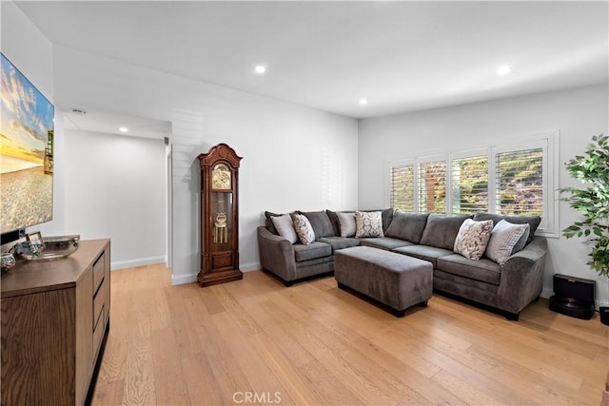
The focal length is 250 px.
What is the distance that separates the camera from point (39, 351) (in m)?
1.08

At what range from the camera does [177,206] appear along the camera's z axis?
3338 millimetres

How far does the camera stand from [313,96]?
390 centimetres

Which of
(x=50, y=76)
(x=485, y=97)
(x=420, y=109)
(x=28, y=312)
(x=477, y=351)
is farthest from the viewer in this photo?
(x=420, y=109)

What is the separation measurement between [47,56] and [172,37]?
1285mm

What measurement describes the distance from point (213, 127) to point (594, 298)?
497 cm

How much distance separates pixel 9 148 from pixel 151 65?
2.06 meters

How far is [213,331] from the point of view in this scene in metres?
2.22

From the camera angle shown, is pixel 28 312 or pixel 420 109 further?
pixel 420 109

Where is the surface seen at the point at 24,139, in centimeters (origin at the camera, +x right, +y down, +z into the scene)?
(-181, -41, 160)

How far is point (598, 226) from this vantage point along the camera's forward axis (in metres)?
2.51

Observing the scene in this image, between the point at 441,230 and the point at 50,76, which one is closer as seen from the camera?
the point at 50,76

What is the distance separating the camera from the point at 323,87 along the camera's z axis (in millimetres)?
3553

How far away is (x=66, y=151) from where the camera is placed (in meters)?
3.54

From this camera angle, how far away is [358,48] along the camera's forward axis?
251 centimetres

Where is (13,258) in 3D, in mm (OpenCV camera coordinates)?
(-1558, 296, 1332)

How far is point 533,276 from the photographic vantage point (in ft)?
8.21

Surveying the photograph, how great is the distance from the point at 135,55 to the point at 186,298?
111 inches

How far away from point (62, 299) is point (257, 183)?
2964 mm

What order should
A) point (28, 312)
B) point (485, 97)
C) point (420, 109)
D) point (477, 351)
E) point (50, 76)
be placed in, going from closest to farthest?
1. point (28, 312)
2. point (477, 351)
3. point (50, 76)
4. point (485, 97)
5. point (420, 109)

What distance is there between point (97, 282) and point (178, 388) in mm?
896

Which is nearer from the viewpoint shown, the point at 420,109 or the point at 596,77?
the point at 596,77

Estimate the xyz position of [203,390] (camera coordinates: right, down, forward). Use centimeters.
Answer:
(-64, 118, 157)
